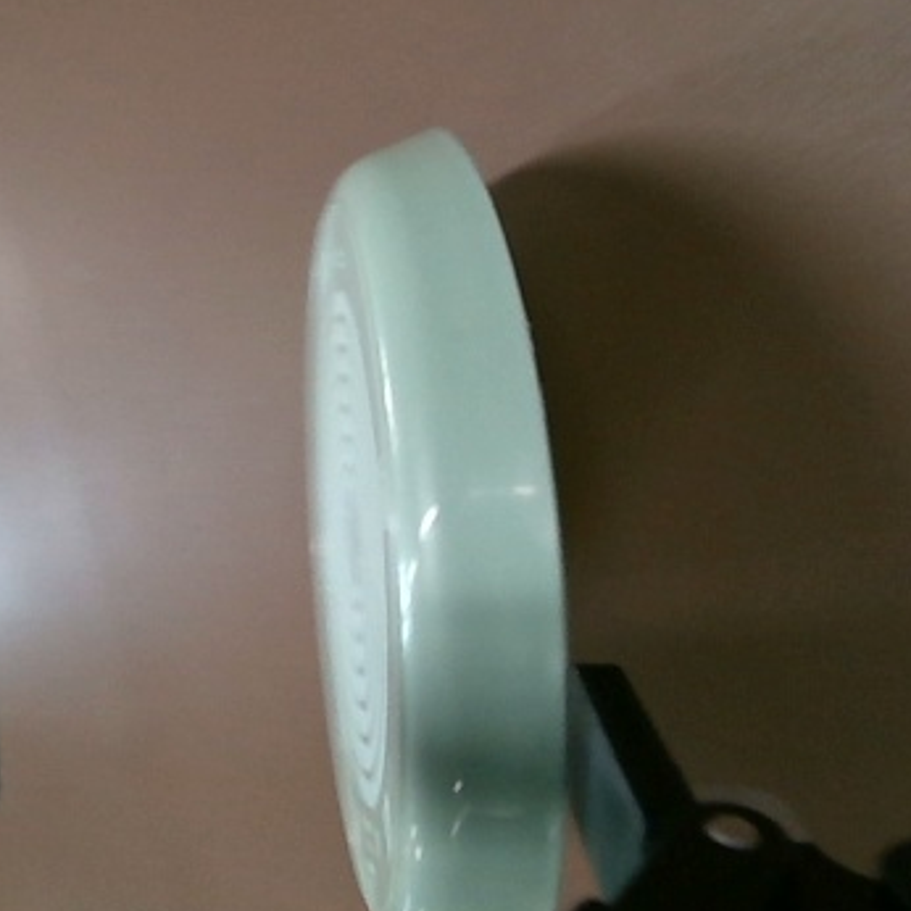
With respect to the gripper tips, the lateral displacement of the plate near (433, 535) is 0.023 m right.
